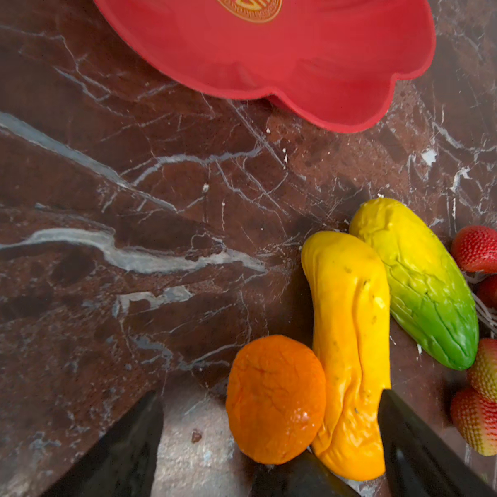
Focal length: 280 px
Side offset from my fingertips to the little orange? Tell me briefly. 0.2 inches right, approximately.
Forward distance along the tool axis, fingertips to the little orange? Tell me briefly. 0.9 inches ahead.
